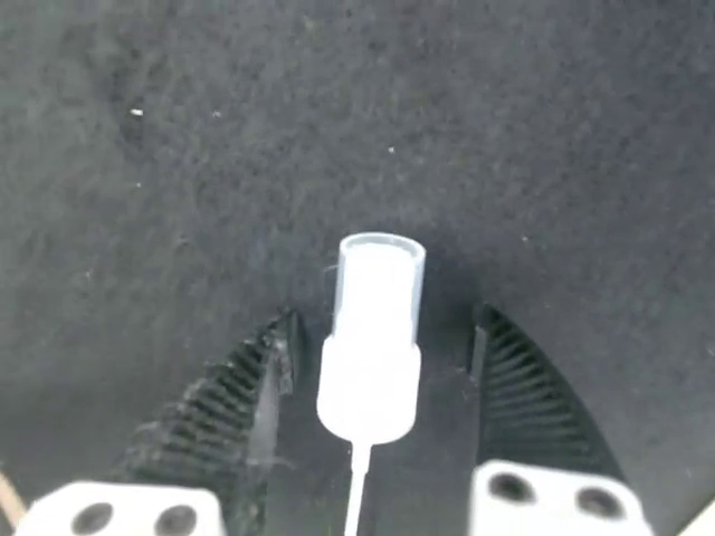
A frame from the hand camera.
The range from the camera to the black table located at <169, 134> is 11 centimetres.
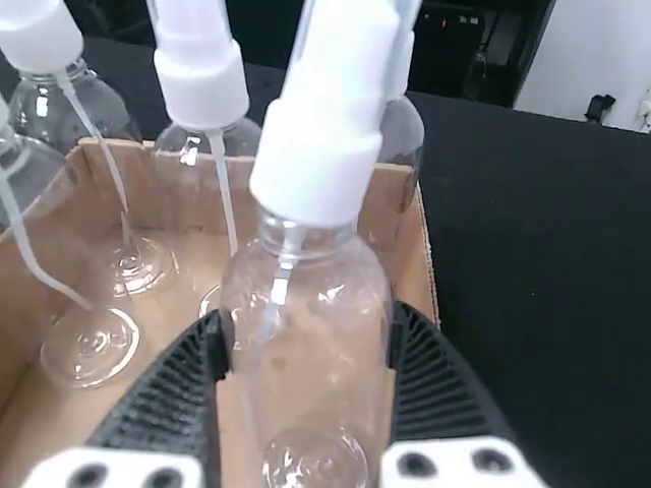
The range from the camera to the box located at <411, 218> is 19 centimetres.
